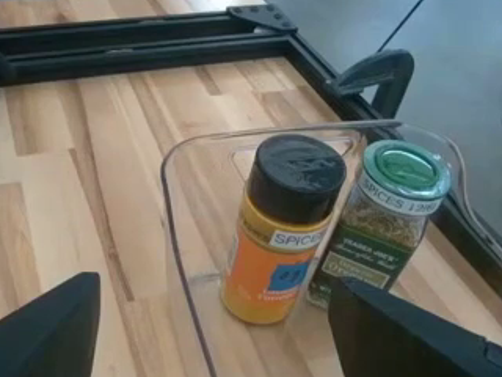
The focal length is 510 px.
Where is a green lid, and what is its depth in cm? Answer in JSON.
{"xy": [407, 165], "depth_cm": 25.5}
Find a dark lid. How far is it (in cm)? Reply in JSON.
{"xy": [297, 176], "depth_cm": 23.6}
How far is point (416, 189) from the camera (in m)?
0.24
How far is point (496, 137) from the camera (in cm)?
195.6
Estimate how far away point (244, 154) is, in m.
0.43
